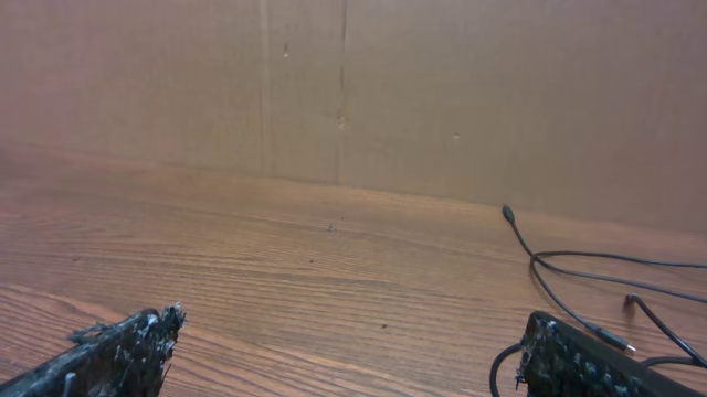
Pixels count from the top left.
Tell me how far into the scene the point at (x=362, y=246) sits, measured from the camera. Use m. 0.479 m
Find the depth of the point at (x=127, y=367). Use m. 0.076 m
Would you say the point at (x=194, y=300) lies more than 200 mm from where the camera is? yep
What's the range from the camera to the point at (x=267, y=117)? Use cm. 64.8 cm
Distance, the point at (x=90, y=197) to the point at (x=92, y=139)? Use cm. 26.0 cm
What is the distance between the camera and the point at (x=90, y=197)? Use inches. 22.7 in
